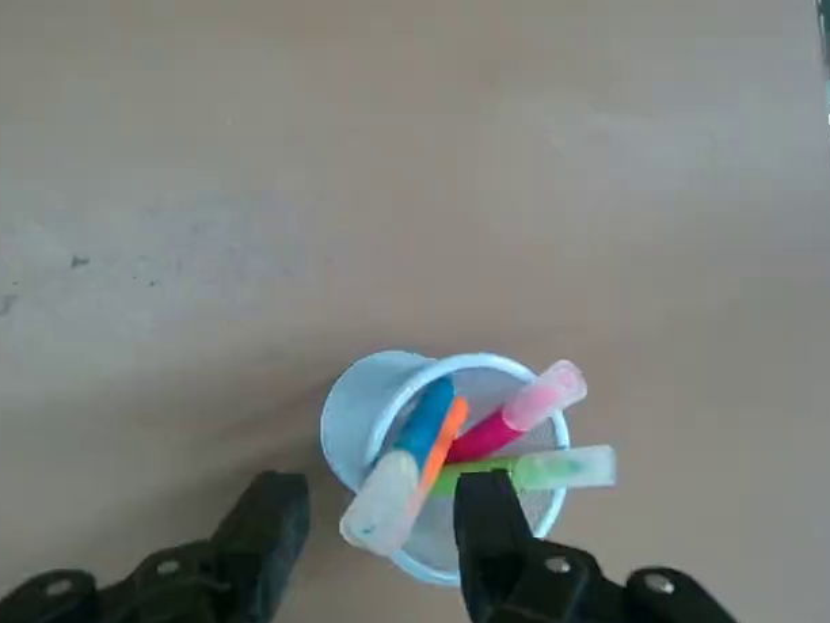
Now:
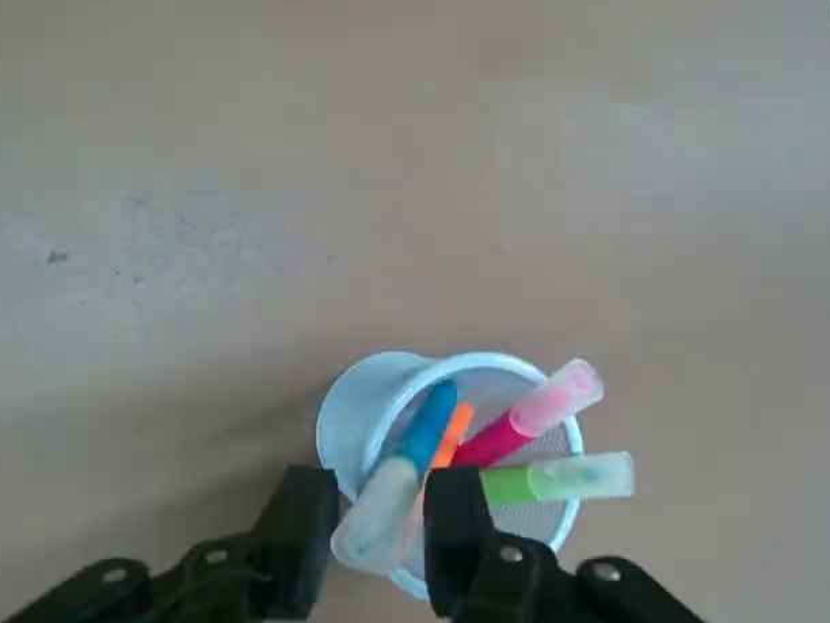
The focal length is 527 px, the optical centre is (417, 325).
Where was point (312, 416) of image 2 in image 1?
[316, 412]
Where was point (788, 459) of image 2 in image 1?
[767, 453]
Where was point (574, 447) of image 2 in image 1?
[560, 440]
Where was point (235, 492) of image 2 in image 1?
[243, 482]
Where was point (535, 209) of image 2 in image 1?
[527, 215]
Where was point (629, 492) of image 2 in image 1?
[612, 481]
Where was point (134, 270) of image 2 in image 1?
[149, 274]
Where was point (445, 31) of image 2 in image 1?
[442, 45]
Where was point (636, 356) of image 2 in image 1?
[623, 355]
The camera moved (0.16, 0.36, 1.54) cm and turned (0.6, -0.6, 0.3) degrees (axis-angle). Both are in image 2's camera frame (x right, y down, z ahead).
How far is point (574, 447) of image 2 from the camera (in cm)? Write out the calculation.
Same point in image 1: (560, 440)
Lens distortion: small
With the camera's turn undone = (560, 440) rotated by (-0.6, 0.6, -0.3) degrees = (567, 445)
Disparity in x = 567 - 574 = -7 px, too small to triangulate
Estimated depth ≈ 20.5 cm
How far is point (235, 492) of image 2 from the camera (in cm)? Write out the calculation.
Same point in image 1: (243, 482)
Lens distortion: small
With the camera's turn undone = (243, 482) rotated by (-0.6, 0.6, -0.3) degrees = (249, 488)
Disparity in x = 249 - 235 = 14 px
Pixels from centre = 249 - 417 = -168 px
Depth = (focal length × move right - pixels from centre × move ahead) / disparity = (527 × 0.16 - (-168) × 1.54) / 14 = (84.32 - (-258.72)) / 14 = 343.04 / 14 = 24.5 cm
